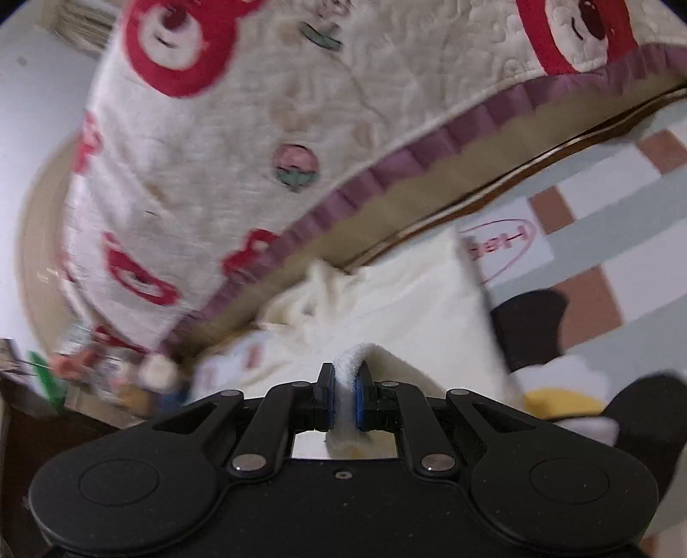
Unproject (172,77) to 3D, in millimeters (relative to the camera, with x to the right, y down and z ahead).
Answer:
(-216, -280, 296)

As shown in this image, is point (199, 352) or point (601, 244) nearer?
point (601, 244)

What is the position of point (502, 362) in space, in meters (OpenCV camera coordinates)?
(0.152, 0.063, 0.269)

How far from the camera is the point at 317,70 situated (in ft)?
0.950

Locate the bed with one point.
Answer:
(622, 274)

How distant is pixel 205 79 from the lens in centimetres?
29.8

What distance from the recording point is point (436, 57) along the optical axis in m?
0.260

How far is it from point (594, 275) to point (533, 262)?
0.246ft

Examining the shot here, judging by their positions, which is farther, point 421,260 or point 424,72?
point 421,260

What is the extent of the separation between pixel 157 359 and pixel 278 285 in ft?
1.620

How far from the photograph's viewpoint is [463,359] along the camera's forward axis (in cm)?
29.2

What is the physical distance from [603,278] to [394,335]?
0.805 ft

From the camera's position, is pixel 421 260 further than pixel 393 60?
Yes

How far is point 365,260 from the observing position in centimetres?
52.5

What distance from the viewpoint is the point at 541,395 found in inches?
9.46

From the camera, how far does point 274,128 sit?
35.4 cm

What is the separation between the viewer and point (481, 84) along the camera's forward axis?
276mm

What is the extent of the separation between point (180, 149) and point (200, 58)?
143mm
